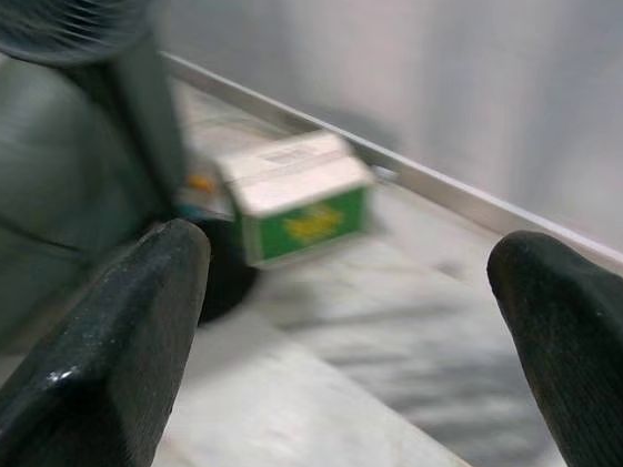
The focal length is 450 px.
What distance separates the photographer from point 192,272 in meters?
0.091

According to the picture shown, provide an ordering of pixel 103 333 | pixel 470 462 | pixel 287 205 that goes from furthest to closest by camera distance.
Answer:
pixel 287 205 → pixel 470 462 → pixel 103 333

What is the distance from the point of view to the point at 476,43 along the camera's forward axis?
31.95 inches

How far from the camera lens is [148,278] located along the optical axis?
72 mm

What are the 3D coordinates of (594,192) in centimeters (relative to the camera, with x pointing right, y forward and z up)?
(53.2, 83.8, 7.7)

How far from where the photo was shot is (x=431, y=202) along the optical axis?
1.108 meters

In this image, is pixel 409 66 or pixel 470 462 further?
pixel 409 66

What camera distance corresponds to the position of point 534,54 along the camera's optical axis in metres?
0.772

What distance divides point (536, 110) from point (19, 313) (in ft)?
3.437

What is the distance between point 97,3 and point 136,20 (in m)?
0.041

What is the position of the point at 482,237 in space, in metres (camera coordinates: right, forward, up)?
(0.390, 1.026, -0.011)

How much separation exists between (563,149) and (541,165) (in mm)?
54

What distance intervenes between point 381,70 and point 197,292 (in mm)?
963

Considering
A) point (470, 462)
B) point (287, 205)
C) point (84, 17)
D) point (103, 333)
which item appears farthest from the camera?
point (287, 205)

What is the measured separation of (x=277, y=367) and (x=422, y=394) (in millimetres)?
277

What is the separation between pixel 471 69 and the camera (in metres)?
0.843

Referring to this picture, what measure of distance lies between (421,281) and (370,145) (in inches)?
14.80

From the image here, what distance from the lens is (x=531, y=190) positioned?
91.6 cm

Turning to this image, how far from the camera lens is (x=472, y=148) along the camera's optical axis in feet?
3.099

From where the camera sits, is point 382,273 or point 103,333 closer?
point 103,333

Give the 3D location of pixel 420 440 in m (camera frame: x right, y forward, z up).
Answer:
(0.189, 0.787, -0.361)

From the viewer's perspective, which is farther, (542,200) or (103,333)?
(542,200)

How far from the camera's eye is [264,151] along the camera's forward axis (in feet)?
3.277
